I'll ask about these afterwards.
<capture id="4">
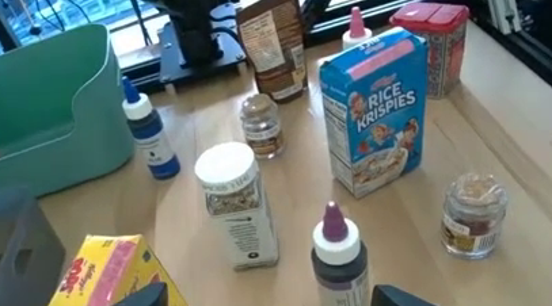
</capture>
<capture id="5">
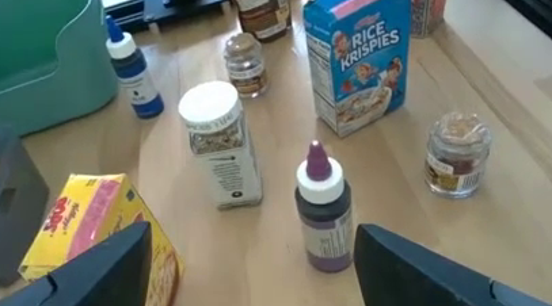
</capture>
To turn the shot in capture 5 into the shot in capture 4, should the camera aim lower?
No
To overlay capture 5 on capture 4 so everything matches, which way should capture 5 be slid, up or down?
Down
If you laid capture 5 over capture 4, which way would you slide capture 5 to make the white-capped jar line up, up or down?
Down
